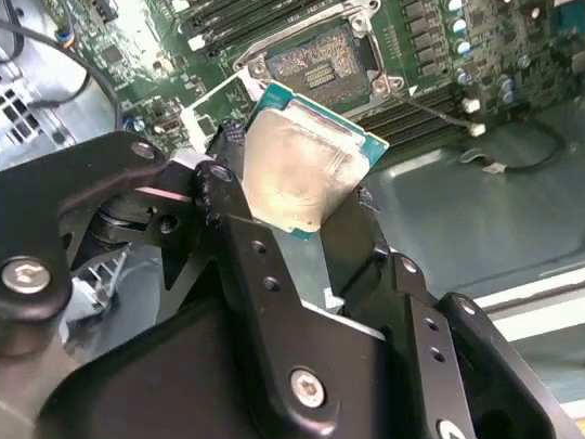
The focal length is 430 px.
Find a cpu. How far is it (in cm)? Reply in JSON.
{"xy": [303, 163], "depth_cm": 14.3}
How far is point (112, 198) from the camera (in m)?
0.098
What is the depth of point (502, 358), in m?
0.097
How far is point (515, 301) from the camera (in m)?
0.207
